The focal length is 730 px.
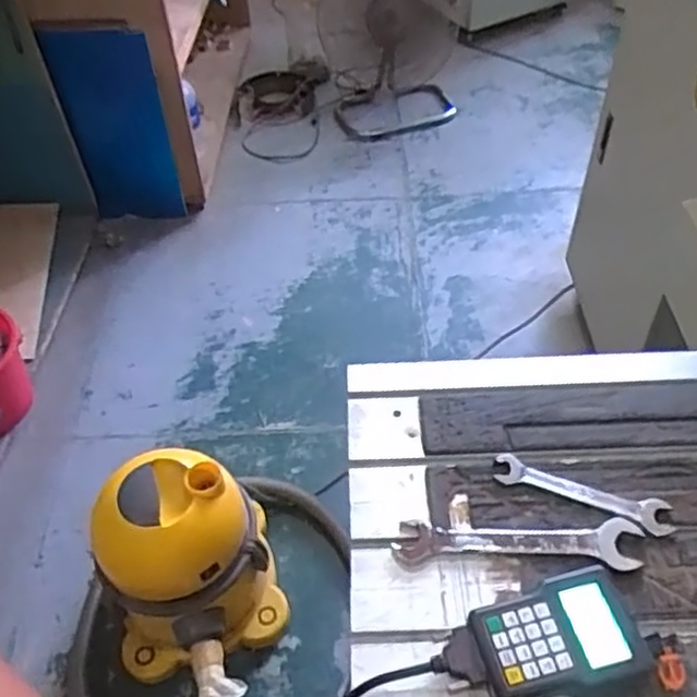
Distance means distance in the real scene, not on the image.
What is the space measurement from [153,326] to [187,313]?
10.1 centimetres

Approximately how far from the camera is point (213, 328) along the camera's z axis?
204.4 centimetres

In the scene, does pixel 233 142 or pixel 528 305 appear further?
pixel 233 142

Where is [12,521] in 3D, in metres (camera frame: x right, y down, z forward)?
(-0.765, 0.395, 1.657)

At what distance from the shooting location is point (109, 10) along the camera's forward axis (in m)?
1.933

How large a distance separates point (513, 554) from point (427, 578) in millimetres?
94

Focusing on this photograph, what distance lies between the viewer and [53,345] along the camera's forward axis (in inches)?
78.98

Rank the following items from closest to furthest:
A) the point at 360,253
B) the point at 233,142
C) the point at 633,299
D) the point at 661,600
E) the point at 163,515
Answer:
the point at 661,600
the point at 163,515
the point at 633,299
the point at 360,253
the point at 233,142

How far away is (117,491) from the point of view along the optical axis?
1.288 meters

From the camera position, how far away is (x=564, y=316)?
6.559ft

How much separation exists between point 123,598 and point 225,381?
0.752 meters

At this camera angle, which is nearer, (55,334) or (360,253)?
(55,334)

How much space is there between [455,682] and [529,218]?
6.058ft

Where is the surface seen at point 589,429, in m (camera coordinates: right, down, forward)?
(0.286, 0.096, 0.856)

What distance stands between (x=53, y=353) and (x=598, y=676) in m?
1.706

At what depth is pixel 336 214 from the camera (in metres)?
2.370

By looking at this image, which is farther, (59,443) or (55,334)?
(55,334)

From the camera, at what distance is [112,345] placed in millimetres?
2018

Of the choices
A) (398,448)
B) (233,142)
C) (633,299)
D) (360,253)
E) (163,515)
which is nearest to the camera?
(398,448)

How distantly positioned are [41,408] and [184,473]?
2.525ft

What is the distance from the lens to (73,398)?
188.3 cm

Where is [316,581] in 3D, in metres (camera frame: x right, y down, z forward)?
(-0.068, 0.500, 1.552)

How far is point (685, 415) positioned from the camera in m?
0.861
